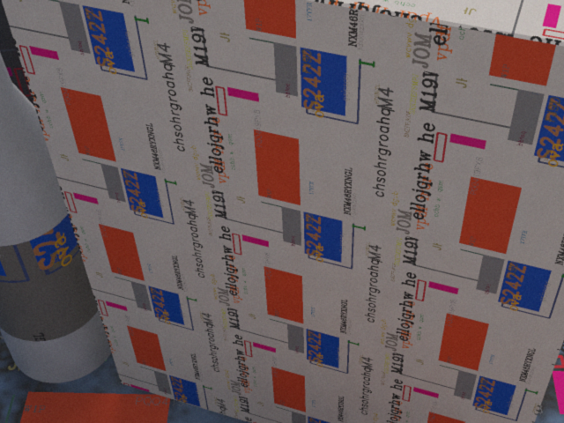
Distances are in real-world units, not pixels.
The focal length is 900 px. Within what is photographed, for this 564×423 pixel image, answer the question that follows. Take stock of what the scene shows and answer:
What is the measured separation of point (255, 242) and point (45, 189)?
10.2cm

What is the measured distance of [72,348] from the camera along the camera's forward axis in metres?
0.467

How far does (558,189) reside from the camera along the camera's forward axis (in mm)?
278

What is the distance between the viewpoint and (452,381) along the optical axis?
37.4cm

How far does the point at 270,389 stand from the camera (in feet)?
1.415

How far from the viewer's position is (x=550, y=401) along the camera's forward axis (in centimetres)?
46.7

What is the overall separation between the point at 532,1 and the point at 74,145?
180 millimetres

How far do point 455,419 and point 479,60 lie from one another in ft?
0.642

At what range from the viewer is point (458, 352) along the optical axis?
1.175ft

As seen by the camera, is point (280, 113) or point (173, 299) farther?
point (173, 299)

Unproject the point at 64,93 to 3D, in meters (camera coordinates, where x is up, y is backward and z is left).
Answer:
(0.043, -0.325, 0.079)

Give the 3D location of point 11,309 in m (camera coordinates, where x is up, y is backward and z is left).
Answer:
(-0.048, -0.436, 0.132)

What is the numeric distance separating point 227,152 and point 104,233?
0.090 meters

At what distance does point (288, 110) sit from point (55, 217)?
15.6 centimetres

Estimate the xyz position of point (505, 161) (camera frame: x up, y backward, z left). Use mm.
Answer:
(15, -277, -69)

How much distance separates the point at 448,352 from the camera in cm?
36.0

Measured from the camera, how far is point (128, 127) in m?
0.327

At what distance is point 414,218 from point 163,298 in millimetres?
142

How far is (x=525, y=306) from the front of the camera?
32.3cm
